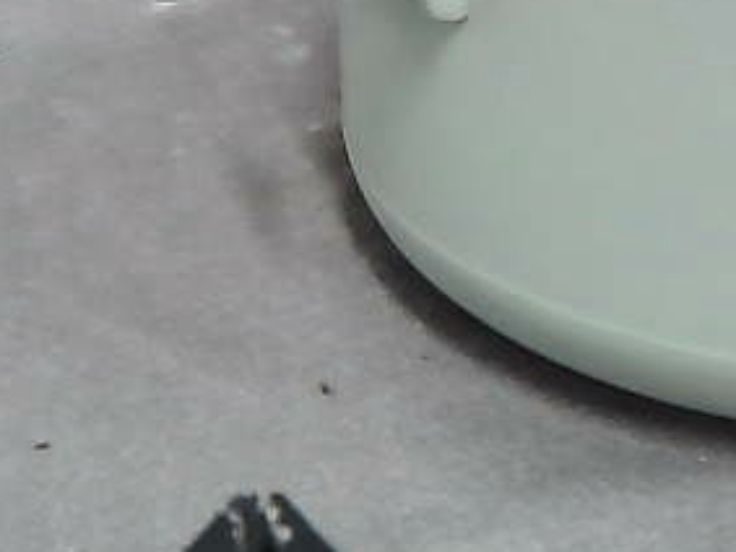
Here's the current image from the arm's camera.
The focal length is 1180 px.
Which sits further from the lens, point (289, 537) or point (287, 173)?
Point (287, 173)
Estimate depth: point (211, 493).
About 10.8 in
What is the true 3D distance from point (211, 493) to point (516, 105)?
About 4.4 in
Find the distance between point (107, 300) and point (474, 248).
About 4.7 in
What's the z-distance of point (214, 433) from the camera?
About 11.5 in
